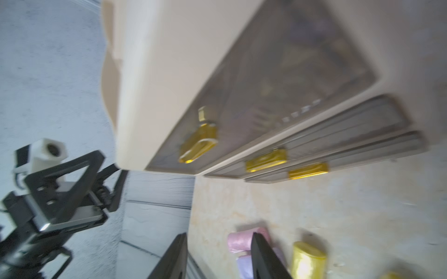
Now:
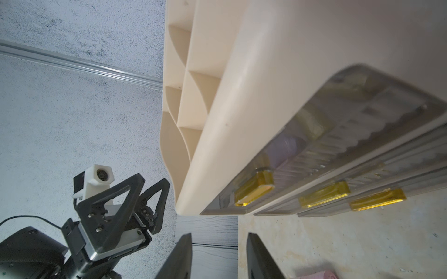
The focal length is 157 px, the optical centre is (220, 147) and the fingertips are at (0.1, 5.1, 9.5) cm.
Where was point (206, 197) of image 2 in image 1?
[148, 149]
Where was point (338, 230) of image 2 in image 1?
[276, 195]
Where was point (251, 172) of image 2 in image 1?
[194, 124]
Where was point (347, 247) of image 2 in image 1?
[279, 209]
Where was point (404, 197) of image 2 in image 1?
[328, 170]
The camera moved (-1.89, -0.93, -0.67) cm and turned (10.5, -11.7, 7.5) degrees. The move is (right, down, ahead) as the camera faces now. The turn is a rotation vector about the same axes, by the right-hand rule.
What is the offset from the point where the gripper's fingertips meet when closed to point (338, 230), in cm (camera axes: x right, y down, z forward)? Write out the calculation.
Match in image 1: (276, 195)
Lens distortion: small
With the camera's turn undone = (276, 195) rotated by (-10.5, 11.7, -7.5) degrees = (331, 224)
Shift in x = 331 − 338 = -7 px, too small to triangulate
Depth ≈ 25.3 cm
Right of the camera ≈ 19.1 cm
Down from the camera ≈ 12.4 cm
From the fingertips = (right, down, depth) − fingertips = (19.1, 12.4, 25.3) − (0.1, 5.1, 9.5) = (19.0, 7.3, 15.8) cm
If I closed now, would that point be between the fingertips? no
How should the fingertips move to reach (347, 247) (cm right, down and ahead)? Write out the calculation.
Match in image 1: (279, 209)
Lens distortion: small
With the camera's turn undone = (279, 209) rotated by (-10.5, 11.7, -7.5) degrees = (340, 243)
Shift in x = 340 − 347 = -7 px, too small to triangulate
Depth ≈ 23.8 cm
Right of the camera ≈ 19.4 cm
Down from the camera ≈ 14.1 cm
From the fingertips = (right, down, depth) − fingertips = (19.4, 14.1, 23.8) − (0.1, 5.1, 9.5) = (19.3, 9.0, 14.3) cm
If I closed now, would that point be between the fingertips? no
